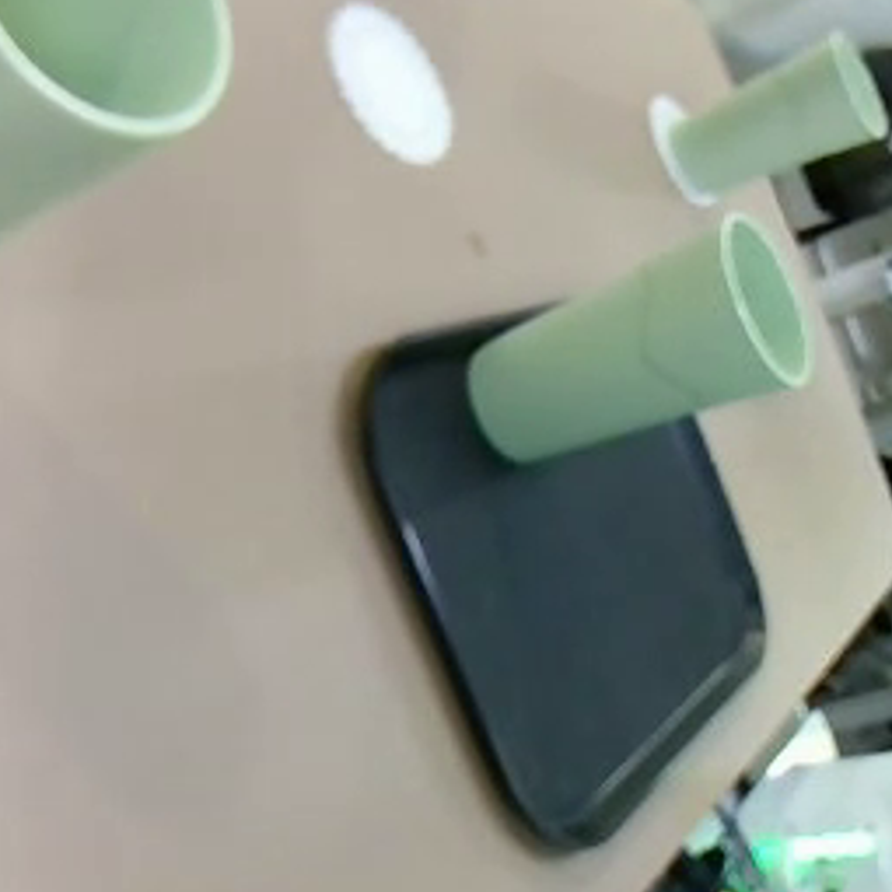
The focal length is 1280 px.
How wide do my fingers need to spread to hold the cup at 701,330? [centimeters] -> I'd say 7.1 cm.
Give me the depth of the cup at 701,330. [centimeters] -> Roughly 56.4 cm.
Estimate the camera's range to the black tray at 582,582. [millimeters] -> The depth is 693 mm.
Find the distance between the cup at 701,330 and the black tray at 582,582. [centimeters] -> I get 18.3 cm.
